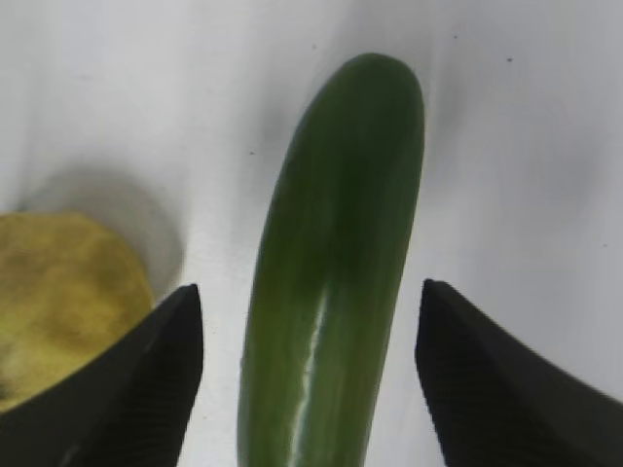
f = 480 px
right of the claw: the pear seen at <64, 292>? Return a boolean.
false
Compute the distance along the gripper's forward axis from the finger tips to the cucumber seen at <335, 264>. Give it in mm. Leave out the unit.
17
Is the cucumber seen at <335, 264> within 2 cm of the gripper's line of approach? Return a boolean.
true
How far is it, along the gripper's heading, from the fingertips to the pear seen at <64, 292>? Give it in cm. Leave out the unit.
1.1
